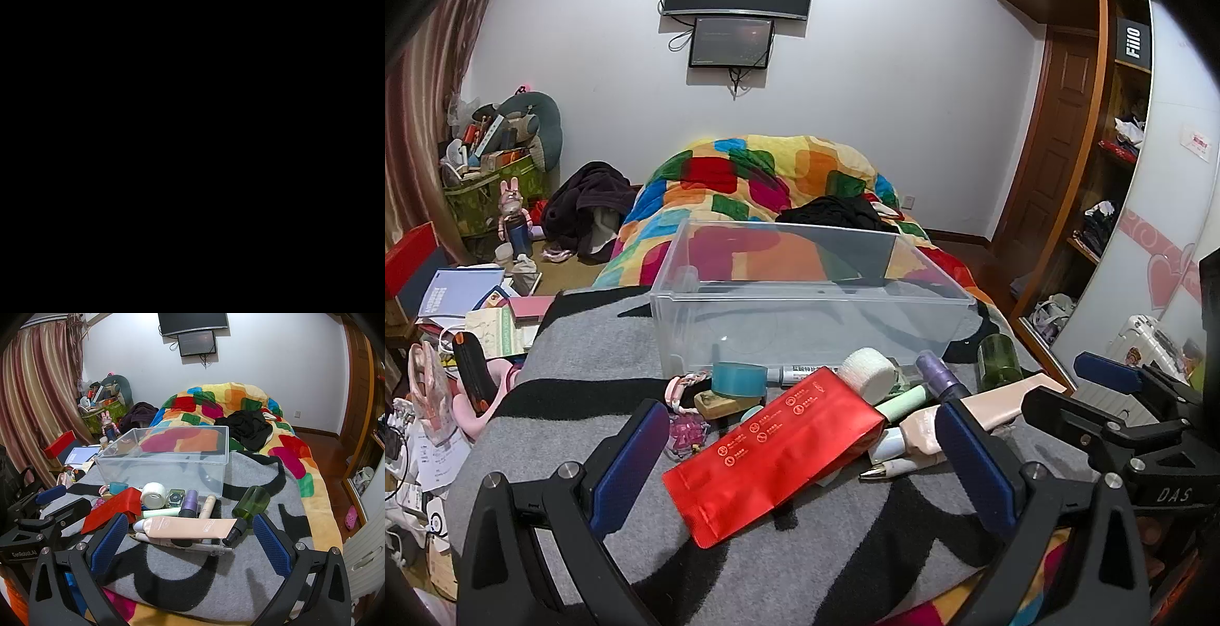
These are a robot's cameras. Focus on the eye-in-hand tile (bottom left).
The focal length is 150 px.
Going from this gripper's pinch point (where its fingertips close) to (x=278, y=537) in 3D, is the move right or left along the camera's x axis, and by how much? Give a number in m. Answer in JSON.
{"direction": "right", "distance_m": 0.052}

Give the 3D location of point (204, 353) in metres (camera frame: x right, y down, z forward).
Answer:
(0.158, -1.278, 1.213)

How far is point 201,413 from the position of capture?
0.814m

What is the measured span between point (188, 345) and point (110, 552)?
1783 mm

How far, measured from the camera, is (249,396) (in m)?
0.789

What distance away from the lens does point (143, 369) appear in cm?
146.6

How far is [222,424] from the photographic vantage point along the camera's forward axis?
0.667m

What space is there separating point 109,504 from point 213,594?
0.195 m

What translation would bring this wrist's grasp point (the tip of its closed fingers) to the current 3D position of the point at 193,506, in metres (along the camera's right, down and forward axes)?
(0.004, 0.008, 0.065)

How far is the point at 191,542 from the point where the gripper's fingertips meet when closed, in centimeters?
6.0

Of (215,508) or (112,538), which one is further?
(215,508)

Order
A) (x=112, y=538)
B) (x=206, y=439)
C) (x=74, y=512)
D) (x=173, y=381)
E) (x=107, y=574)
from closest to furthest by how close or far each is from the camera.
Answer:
(x=112, y=538) → (x=74, y=512) → (x=107, y=574) → (x=206, y=439) → (x=173, y=381)

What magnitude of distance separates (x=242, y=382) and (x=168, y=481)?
5.588 feet

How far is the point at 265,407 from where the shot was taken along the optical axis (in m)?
0.800

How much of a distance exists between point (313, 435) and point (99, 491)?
2.376 metres

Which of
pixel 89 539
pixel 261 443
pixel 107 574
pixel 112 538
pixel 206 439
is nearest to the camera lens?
pixel 112 538

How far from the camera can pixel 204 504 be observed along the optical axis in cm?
22.3

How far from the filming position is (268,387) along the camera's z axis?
1369 mm

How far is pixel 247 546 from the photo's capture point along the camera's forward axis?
0.557 feet

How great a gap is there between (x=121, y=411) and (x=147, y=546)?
1.868m

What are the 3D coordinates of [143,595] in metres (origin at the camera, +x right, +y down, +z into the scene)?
(-0.054, 0.144, 0.123)

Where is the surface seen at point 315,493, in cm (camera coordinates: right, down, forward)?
(41.5, 7.0, 35.3)

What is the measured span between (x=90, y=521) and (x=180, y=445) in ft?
0.896

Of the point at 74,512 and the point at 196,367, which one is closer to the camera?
the point at 74,512

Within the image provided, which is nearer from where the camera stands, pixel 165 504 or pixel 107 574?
pixel 107 574

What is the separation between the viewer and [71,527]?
205mm

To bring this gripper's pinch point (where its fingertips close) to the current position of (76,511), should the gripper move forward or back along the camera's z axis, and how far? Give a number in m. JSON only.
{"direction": "back", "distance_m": 0.025}
